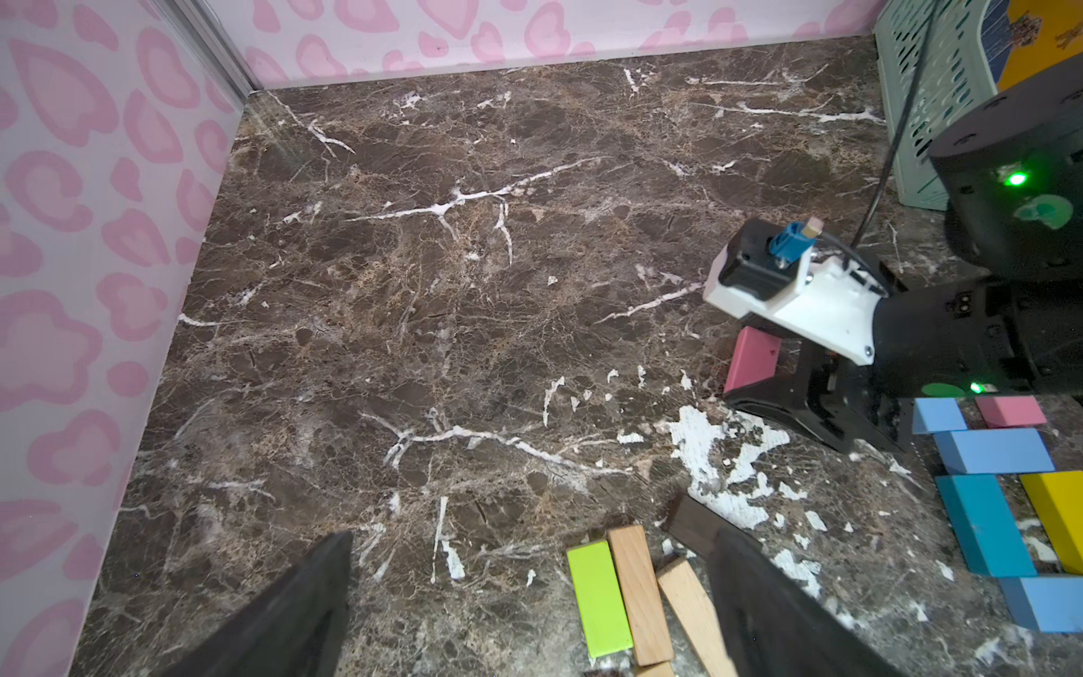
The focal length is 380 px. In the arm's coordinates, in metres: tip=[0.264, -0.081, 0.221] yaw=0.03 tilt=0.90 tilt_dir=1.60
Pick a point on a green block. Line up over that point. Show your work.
Green block: at (607, 631)
Where the gripper would land: (531, 532)
Gap right in the image ≈ 0.050 m
Gap up in the image ≈ -0.056 m
Image right, in the arm's axes = (cos(yaw), sin(yaw)) = (cos(0.03), sin(0.03)) = (1.000, 0.030)
Image up, in the arm's axes = (-sin(yaw), cos(yaw)) = (-0.030, 1.000)
Move = gap right × image right + gap up × image up = 0.050 × (1.000, 0.030) + (-0.056) × (-0.030, 1.000) = (0.052, -0.054) m
New position = tip + move = (0.264, -0.081) + (0.052, -0.054) = (0.316, -0.135) m
Length of the move = √(0.052² + (-0.054)²) = 0.075 m
Already lined up (within 0.02 m)? 0.075 ≥ 0.02, so no
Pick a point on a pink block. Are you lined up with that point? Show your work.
Pink block: at (753, 363)
Where the gripper would land: (531, 532)
Gap right in the image ≈ 0.175 m
Gap up in the image ≈ 0.111 m
Image right, in the arm's axes = (cos(yaw), sin(yaw)) = (cos(0.03), sin(0.03)) = (1.000, 0.030)
Image up, in the arm's axes = (-sin(yaw), cos(yaw)) = (-0.030, 1.000)
Move = gap right × image right + gap up × image up = 0.175 × (1.000, 0.030) + 0.111 × (-0.030, 1.000) = (0.172, 0.116) m
New position = tip + move = (0.264, -0.081) + (0.172, 0.116) = (0.436, 0.035) m
Length of the move = √(0.172² + 0.116²) = 0.207 m
Lined up (within 0.02 m)? 0.207 ≥ 0.02, so no
